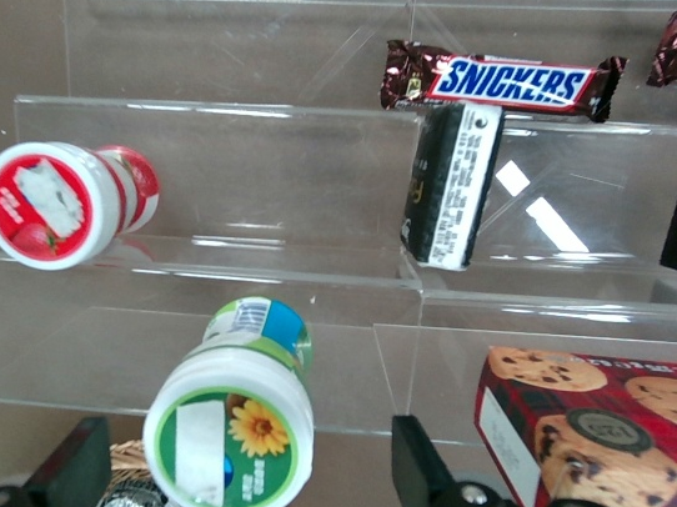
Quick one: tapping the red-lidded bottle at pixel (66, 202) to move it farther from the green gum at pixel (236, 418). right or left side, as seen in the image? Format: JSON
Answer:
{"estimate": "right"}
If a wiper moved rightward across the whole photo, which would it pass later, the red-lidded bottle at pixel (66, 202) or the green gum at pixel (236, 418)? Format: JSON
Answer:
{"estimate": "the green gum"}
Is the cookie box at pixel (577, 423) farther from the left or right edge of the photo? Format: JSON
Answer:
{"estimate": "left"}
